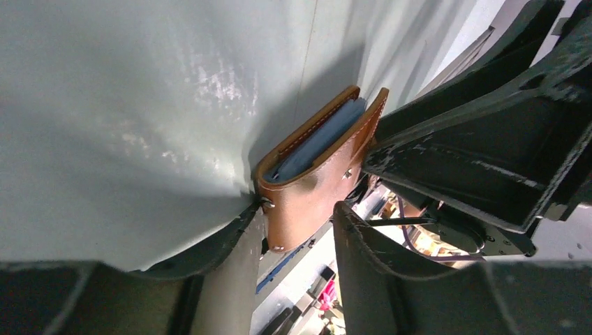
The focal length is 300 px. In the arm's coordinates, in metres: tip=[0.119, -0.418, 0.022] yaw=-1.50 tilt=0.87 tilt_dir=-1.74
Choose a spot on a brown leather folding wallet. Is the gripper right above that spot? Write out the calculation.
Brown leather folding wallet: pixel (303, 197)
Spot straight below the gripper: (294, 206)
Offset right in the image ≈ 0.004 m
Offset up in the image ≈ 0.010 m
Image right, in the arm's axes = (cos(yaw), sin(yaw)) = (cos(-1.50), sin(-1.50)) = (0.071, -0.997)
Image up, in the arm's axes = (-sin(yaw), cos(yaw)) = (0.997, 0.071)
Move = offset right × image right + offset up × image up = 0.004 × (0.071, -0.997) + 0.010 × (0.997, 0.071) = (0.010, -0.003) m
Target = tip + move = (0.119, -0.418) + (0.010, -0.003) = (0.129, -0.421) m
Length of the move = √(0.010² + (-0.003)²) = 0.010 m
Lined up (within 0.02 m)? 0.010 < 0.02, so yes
